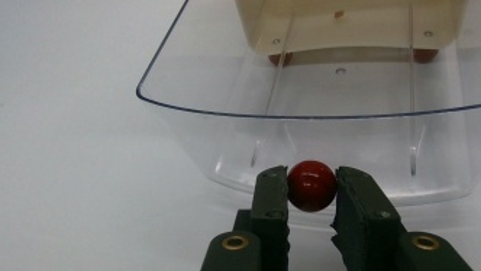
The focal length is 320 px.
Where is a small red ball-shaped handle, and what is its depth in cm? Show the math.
Pixel: (312, 186)
Opposite edges: (310, 159), (314, 210)
Apparent span = sqrt((314 - 310)^2 + (210 - 159)^2) = 51 px
Actual span ≈ 1.6 cm
Distance from the camera = focal length * actual span / apparent span = 320 * 1.6 / 51 = 10.0 cm
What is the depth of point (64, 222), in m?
0.173
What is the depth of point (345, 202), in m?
0.089
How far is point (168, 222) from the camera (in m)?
0.159
